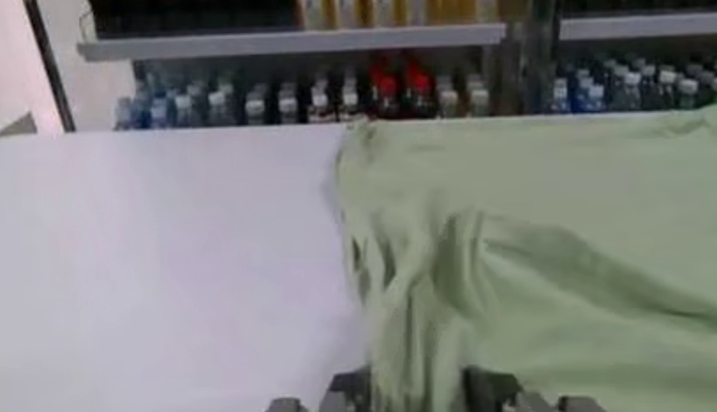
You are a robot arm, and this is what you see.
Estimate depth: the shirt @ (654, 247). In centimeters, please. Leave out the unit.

32.3

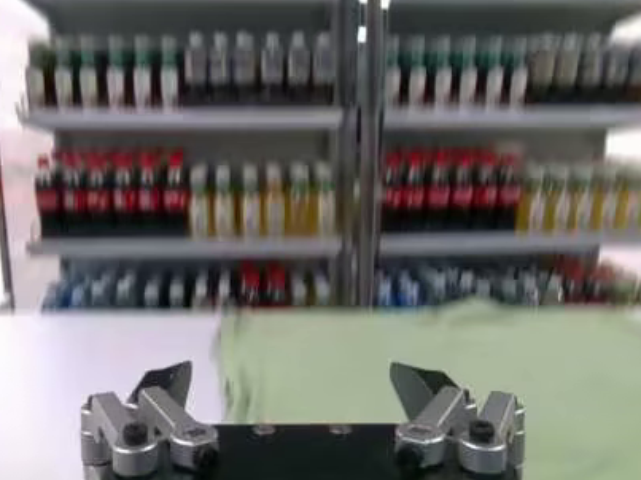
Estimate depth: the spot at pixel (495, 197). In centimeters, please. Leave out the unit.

158.0

